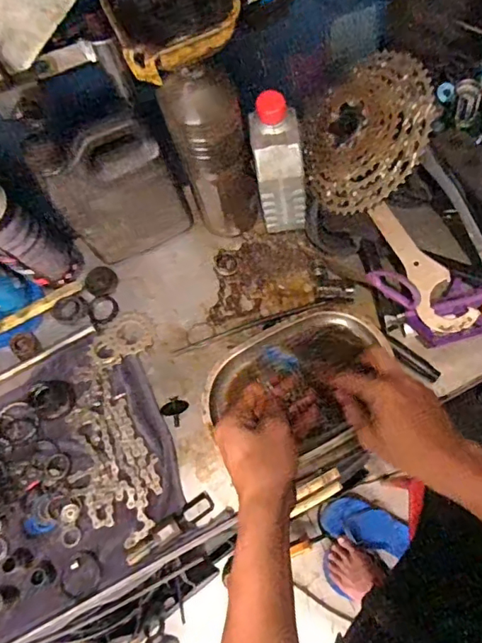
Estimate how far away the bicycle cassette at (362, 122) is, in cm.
61.9
